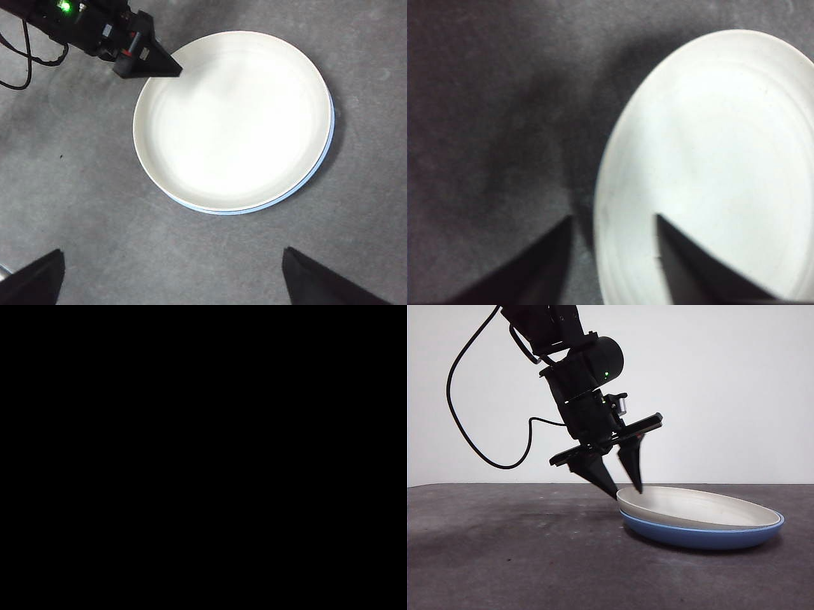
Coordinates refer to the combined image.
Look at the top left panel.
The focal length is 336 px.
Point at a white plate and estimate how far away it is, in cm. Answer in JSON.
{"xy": [234, 119], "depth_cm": 37.7}
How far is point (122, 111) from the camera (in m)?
0.44
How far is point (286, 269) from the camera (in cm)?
11.9
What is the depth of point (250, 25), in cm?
41.8
